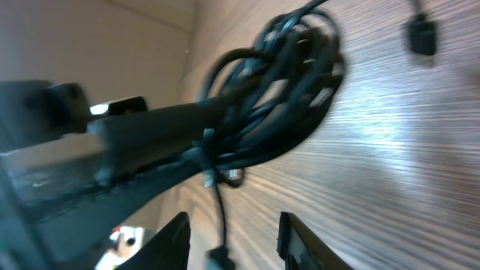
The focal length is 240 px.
### in gripper-cam coordinates, is the small black plug located at (422, 37) an up move or a down move? Use a full sentence.
In image space, the end effector points at the small black plug located at (422, 37) after moving up.

### If I wanted my jaws lined up with the small black plug located at (422, 37), how far would I slide sideways? Use a full sentence.
The lateral move that lines the hand up with the small black plug located at (422, 37) is 4.8 inches right.

